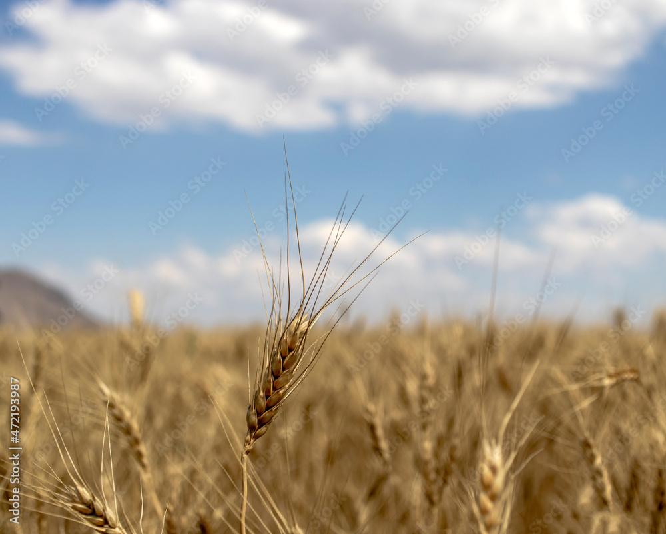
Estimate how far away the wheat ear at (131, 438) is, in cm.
95.2
